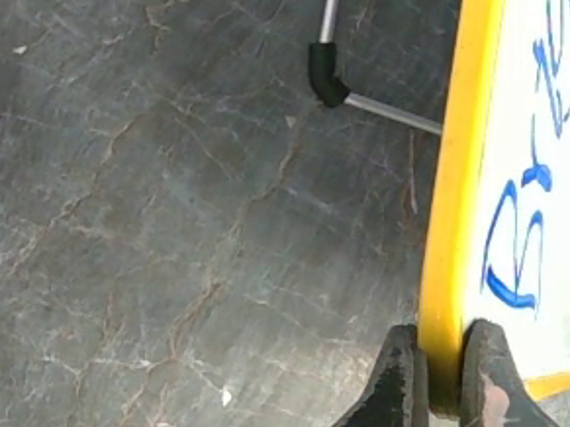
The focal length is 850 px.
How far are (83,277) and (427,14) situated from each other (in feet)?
0.583

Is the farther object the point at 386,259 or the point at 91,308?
the point at 386,259

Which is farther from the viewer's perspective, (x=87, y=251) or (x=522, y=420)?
(x=87, y=251)

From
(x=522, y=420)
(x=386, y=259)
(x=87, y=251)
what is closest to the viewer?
(x=522, y=420)

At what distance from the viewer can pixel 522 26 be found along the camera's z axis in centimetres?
14.1

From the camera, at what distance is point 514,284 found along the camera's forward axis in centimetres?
16.1

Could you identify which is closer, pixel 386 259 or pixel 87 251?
pixel 87 251

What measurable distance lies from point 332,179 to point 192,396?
0.320ft

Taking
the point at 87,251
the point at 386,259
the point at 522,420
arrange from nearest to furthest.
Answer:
the point at 522,420 < the point at 87,251 < the point at 386,259

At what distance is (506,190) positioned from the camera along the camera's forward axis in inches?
5.70

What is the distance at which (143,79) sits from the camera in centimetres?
30.9

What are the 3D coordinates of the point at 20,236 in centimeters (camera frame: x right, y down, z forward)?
(-8.1, 0.7, 29.0)

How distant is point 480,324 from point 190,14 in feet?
0.697

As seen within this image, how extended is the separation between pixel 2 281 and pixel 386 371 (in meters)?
0.197

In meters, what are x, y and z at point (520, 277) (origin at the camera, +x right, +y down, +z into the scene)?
(0.048, 0.013, 0.166)

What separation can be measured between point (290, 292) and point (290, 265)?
0.034ft

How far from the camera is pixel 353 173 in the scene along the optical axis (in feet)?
1.125

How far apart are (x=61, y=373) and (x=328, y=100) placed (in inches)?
5.45

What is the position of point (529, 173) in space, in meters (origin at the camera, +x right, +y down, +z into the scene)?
(0.048, -0.008, 0.162)

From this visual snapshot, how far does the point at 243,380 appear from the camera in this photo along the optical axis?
1.048 ft

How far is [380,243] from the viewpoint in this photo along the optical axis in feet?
1.142

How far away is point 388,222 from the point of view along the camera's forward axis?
350 mm

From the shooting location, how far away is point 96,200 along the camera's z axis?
30.0 centimetres
